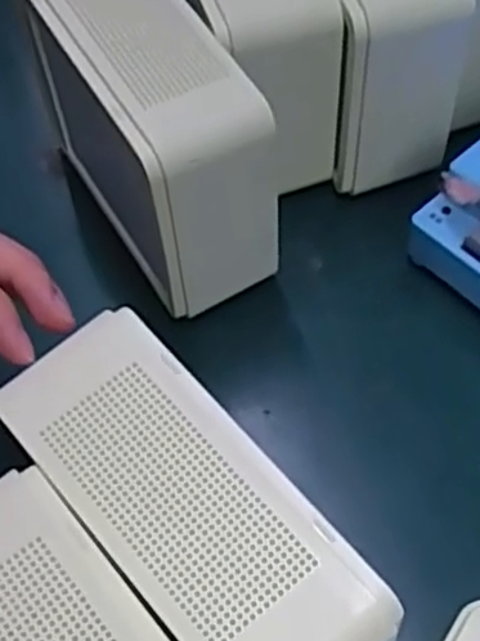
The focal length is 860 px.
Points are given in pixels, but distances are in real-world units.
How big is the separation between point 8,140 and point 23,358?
2.320ft

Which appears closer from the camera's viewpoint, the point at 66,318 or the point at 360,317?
the point at 66,318

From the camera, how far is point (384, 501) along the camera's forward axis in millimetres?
367

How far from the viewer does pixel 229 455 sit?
25.5cm

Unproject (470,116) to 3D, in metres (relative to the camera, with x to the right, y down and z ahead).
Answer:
(0.118, -0.103, 0.449)

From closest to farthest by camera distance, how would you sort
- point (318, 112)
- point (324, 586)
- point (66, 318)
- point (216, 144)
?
1. point (324, 586)
2. point (66, 318)
3. point (216, 144)
4. point (318, 112)

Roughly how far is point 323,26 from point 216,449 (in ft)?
0.652

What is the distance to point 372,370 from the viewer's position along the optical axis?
1.297 ft

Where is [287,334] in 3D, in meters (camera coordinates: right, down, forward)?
(0.022, 0.007, 0.402)

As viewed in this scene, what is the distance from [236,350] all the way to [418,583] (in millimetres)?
134

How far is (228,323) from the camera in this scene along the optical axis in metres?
0.405

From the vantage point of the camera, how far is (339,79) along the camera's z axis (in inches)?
15.48

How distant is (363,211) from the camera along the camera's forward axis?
0.439 m

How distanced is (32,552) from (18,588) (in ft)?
0.035

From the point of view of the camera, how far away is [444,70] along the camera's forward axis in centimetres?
39.9

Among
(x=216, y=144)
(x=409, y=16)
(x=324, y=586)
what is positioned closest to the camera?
(x=324, y=586)

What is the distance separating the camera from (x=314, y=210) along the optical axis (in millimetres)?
440

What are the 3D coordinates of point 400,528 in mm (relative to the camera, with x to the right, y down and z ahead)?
(70, 90, 360)

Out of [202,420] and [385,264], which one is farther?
[385,264]

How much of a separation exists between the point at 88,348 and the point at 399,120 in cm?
20.5

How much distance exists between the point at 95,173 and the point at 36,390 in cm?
20.1

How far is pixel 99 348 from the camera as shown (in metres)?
0.279

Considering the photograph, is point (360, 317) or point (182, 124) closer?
point (182, 124)
